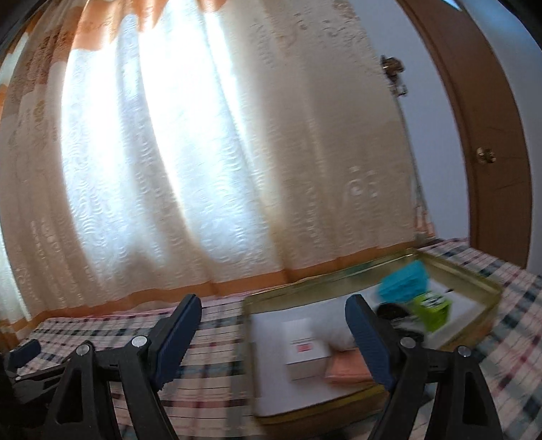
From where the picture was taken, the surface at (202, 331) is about 299 millimeters away.
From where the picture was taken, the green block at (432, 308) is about 174 millimeters away.
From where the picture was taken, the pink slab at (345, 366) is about 157 millimeters away.
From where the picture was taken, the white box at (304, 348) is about 186 millimeters away.
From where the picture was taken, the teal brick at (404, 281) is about 224 millimeters away.
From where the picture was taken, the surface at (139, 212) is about 364 millimeters away.
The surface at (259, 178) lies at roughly 382 millimeters from the camera.
